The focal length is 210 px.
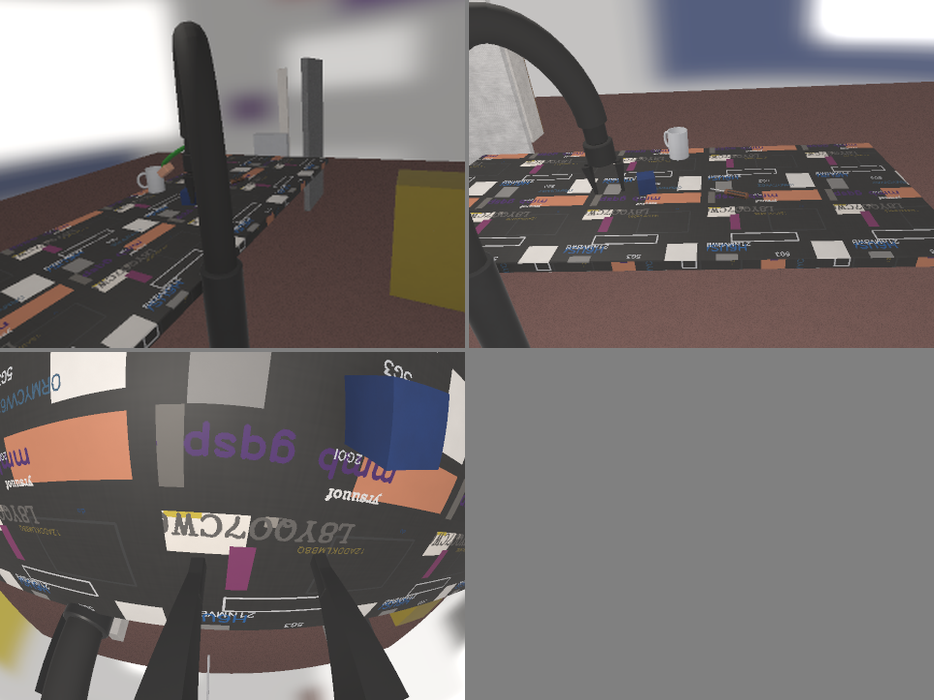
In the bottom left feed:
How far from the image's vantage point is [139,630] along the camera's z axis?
87.73 inches

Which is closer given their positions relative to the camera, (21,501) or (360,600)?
(21,501)

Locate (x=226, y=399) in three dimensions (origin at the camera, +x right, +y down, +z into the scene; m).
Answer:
(-0.004, -0.076, 0.110)

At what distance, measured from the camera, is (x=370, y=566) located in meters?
0.206

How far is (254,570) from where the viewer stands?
0.655ft

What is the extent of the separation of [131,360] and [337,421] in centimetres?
13.9

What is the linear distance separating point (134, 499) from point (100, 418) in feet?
0.220

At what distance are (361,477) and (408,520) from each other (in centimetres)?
9.3

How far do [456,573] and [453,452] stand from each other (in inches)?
13.42

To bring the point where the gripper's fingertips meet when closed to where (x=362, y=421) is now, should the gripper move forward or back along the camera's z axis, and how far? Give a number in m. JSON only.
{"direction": "back", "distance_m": 0.021}

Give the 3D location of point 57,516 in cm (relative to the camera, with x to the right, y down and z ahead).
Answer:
(-17.3, -0.9, 15.6)

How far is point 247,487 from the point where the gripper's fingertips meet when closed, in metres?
0.056

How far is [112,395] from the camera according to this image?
102mm

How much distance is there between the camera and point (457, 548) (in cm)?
20.4

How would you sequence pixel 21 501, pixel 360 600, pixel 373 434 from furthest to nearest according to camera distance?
pixel 360 600 → pixel 21 501 → pixel 373 434

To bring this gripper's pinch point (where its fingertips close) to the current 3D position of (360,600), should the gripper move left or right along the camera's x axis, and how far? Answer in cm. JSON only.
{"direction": "right", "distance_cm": 17.0}

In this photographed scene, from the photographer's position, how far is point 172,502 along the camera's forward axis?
15.2cm

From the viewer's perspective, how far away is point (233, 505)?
155 mm

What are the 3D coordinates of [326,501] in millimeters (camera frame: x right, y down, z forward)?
(75, -20, 154)

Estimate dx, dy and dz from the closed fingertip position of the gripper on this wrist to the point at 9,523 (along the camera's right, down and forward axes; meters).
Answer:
(-0.303, -0.023, 0.041)

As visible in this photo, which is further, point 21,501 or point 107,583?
point 107,583

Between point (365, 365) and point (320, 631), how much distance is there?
2930 mm

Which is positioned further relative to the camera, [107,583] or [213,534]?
[107,583]

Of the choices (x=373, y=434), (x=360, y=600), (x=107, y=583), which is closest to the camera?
(x=373, y=434)

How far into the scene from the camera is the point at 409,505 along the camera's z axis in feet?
0.509

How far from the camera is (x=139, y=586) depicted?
0.706 feet
